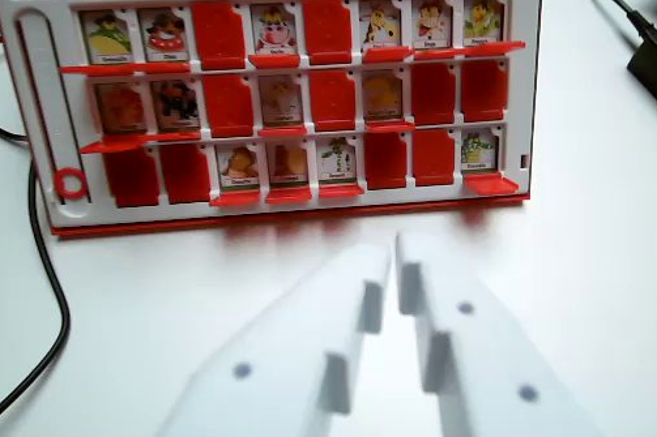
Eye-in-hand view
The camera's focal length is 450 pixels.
Set the gripper width for the red flap board at pixel (227, 94): how wide is it (cm)? A rough figure will do. -> 3
Say the depth of the red flap board at pixel (227, 94). [cm] A rough figure will do. -> 27
